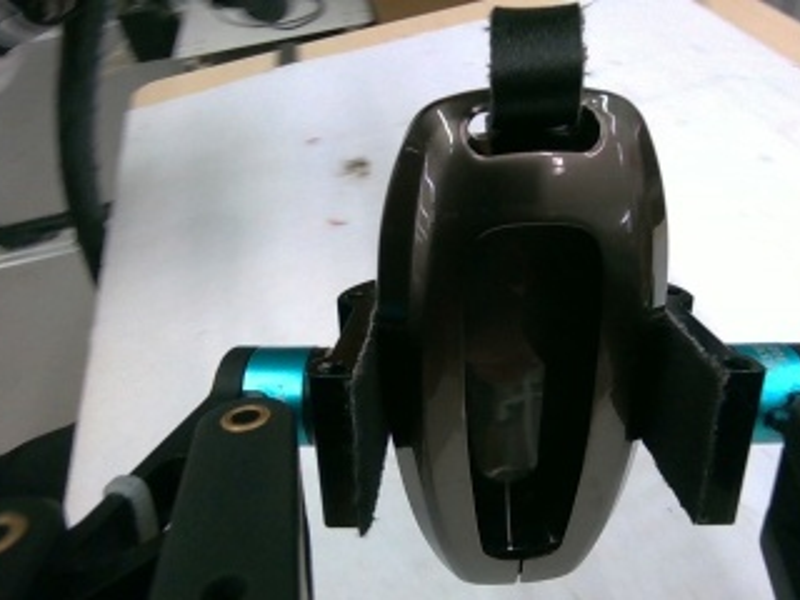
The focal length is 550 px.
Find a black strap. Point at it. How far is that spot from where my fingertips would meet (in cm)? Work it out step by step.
Where the fingertips would meet: at (495, 331), depth ≈ 11.2 cm
Black strap: at (533, 68), depth ≈ 7.1 cm
Ahead = object depth - fingertip depth = 7.1 - 11.2 = -4.1 cm
Right of the fingertips ≈ 0.2 cm
Down from the fingertips ≈ -3.7 cm
Distance = sqrt(ahead^2 + right^2 + down^2) = sqrt((-4.1)^2 + 0.2^2 + (-3.7)^2) = 5.5 cm
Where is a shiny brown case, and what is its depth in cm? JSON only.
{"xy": [521, 348], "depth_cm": 8.5}
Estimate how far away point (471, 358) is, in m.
0.084
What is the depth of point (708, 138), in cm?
36.0
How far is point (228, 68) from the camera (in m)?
0.497
